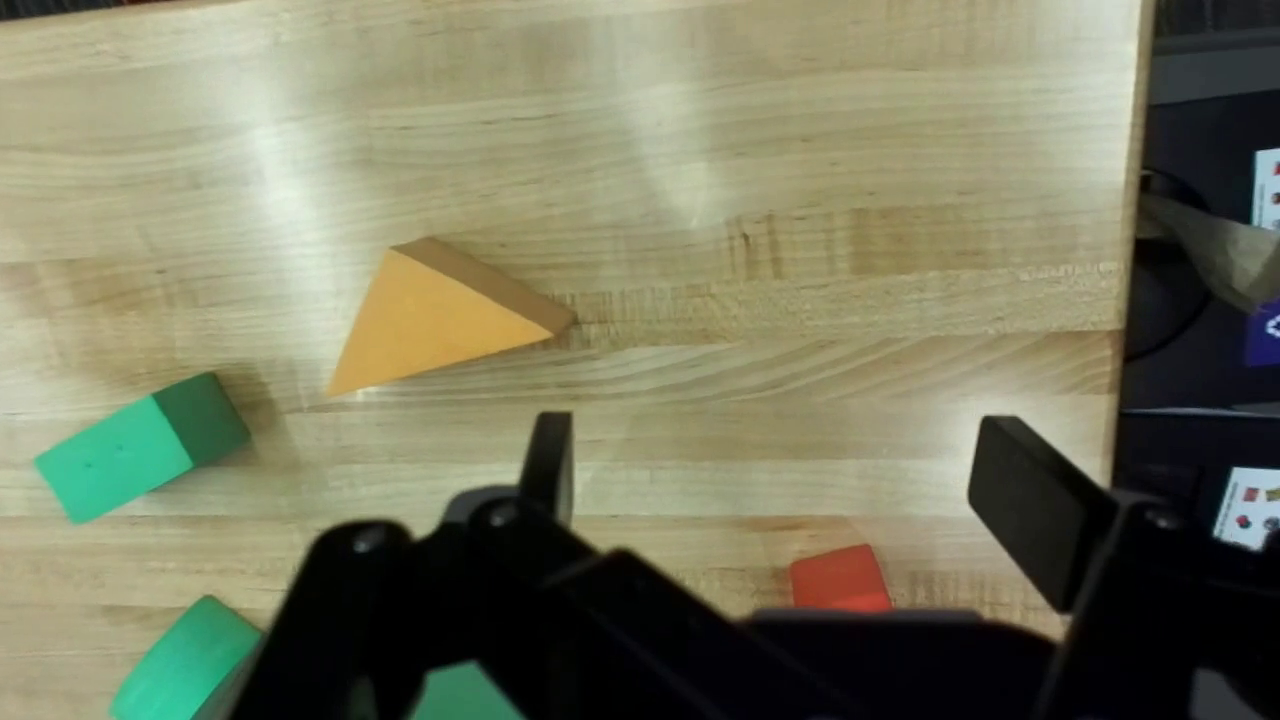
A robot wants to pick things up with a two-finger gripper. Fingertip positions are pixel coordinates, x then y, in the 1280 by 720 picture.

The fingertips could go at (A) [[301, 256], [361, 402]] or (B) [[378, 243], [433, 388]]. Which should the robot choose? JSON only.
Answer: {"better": "B", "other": "slips"}

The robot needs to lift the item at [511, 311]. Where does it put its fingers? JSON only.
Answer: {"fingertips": [[417, 212], [474, 372]]}

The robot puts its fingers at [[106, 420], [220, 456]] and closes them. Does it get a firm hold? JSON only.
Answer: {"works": false, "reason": "too_narrow"}

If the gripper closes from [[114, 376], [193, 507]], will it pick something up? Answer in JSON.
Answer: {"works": true}

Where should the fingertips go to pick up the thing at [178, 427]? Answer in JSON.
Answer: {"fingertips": [[128, 384], [197, 491]]}

